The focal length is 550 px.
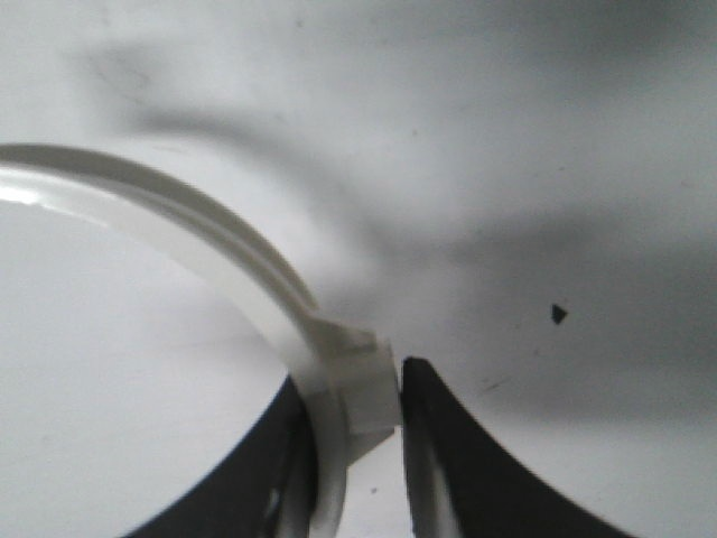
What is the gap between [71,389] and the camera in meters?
0.167

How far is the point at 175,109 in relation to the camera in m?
0.135

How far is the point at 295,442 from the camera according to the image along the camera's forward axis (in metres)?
0.084

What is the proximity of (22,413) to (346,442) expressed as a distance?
0.413ft

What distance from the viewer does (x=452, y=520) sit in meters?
0.064

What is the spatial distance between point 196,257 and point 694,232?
11.9 centimetres

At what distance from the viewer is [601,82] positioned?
0.414 feet

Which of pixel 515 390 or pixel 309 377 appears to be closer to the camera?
pixel 309 377

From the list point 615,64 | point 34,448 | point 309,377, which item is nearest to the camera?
point 309,377

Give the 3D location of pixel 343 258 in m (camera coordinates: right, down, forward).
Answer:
(-0.003, 0.001, 0.145)

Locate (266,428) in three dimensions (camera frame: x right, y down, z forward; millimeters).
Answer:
(-14, 27, 88)

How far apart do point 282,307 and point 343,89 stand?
0.063 meters

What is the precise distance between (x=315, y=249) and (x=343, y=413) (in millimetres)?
58

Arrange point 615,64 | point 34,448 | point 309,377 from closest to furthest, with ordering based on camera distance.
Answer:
point 309,377
point 615,64
point 34,448

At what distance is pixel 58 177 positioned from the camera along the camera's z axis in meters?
0.086

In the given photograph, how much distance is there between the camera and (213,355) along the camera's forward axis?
6.26 inches

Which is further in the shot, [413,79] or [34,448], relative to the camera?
[34,448]

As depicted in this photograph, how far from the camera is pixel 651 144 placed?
13.0cm

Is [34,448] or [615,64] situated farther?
[34,448]

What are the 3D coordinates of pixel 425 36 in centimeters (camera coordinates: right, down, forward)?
(1.6, -5.0, 12.5)

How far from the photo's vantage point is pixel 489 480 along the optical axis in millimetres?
72

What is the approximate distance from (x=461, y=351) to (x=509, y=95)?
0.223ft
